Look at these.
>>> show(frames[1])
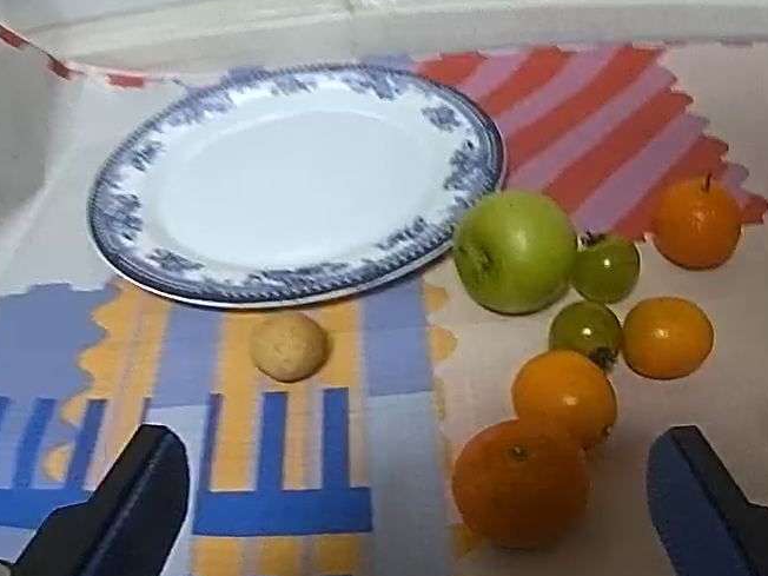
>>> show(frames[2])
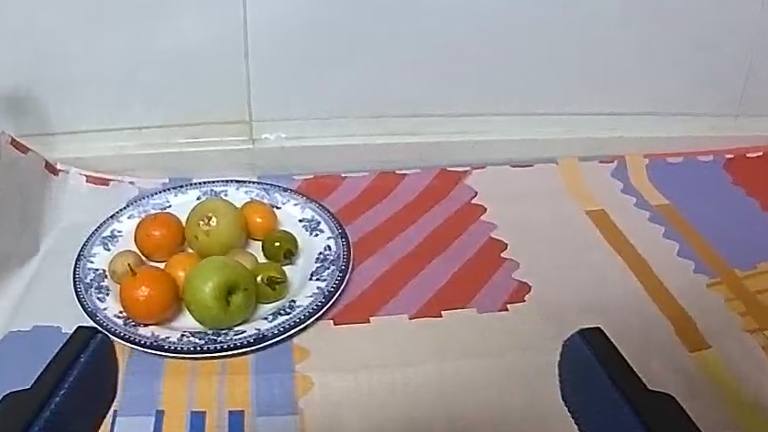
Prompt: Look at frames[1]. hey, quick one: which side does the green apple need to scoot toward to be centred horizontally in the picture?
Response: Left

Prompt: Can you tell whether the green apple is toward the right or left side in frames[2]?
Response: Left

